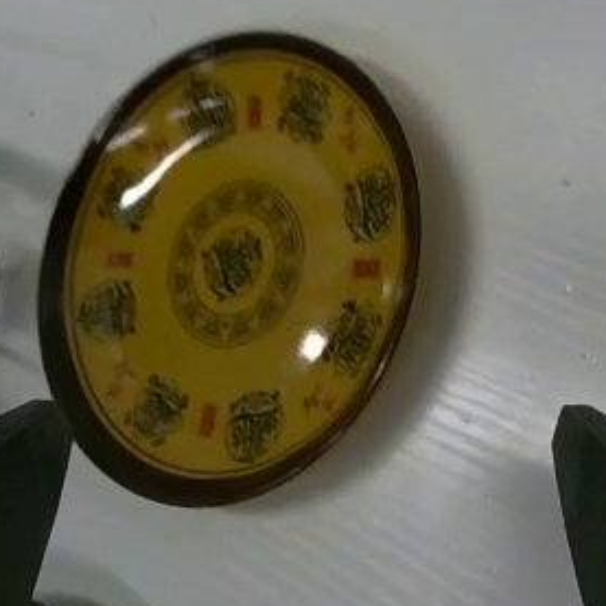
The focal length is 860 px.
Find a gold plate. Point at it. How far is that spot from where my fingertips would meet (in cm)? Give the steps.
Where the fingertips would meet: at (307, 423), depth ~ 14.9 cm
Gold plate: at (230, 252), depth ~ 27.9 cm
Forward = object depth - fingertip depth = 27.9 - 14.9 = 13.0 cm
Right of the fingertips ~ -3.0 cm
Down from the fingertips ~ -3.9 cm
Total distance = sqrt(forward**2 + right**2 + down**2) = sqrt(13.0**2 + (-3.0)**2 + (-3.9)**2) = 13.9 cm
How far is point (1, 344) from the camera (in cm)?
33.8
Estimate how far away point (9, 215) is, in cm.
34.9
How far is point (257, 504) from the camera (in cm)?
26.3
